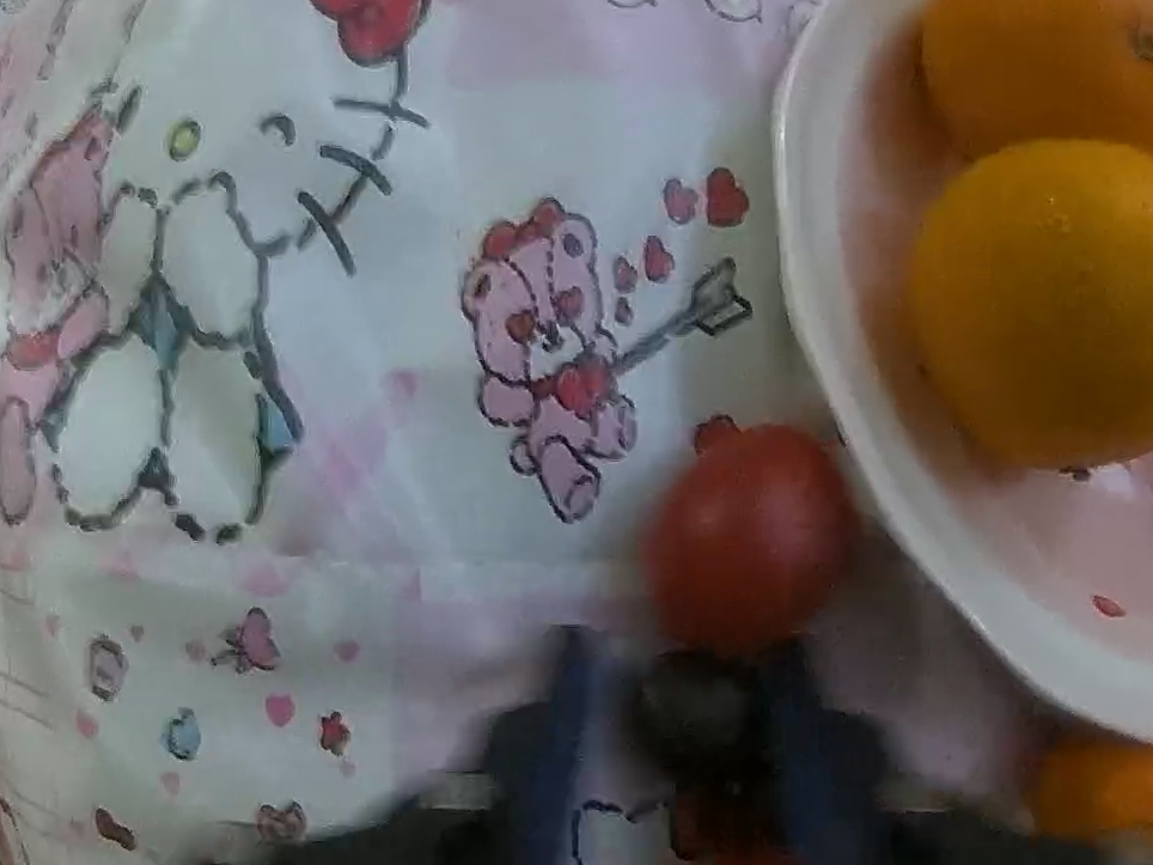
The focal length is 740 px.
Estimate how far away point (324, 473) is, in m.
0.11
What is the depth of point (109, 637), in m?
0.10
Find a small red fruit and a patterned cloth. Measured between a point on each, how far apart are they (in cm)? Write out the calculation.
Small red fruit: pixel (751, 538), depth ≈ 10.7 cm
Patterned cloth: pixel (327, 253), depth ≈ 11.0 cm
Difference across the image ≈ 8.4 cm
Depth difference = 11.0 − 10.7 = 0.3 cm
Straight-line distance = √(difference across the image² + depth difference²) = √(8.4² + 0.3²) = 8.4 cm
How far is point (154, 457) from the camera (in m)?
0.10
